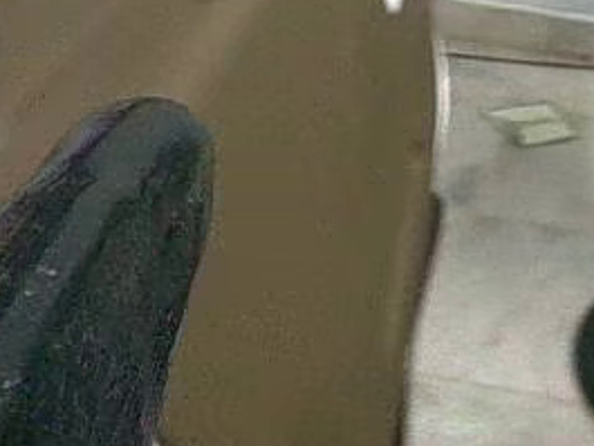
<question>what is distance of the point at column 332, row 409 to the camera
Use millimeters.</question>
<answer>328 millimeters.</answer>
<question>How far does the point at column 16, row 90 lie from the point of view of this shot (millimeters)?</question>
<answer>278 millimeters.</answer>
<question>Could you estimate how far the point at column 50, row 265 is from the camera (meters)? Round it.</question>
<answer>0.07 meters.</answer>
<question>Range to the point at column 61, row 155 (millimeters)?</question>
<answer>87 millimeters.</answer>
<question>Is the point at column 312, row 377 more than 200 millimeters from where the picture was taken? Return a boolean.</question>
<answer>True</answer>
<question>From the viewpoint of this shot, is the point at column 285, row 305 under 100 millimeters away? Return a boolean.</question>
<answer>False</answer>
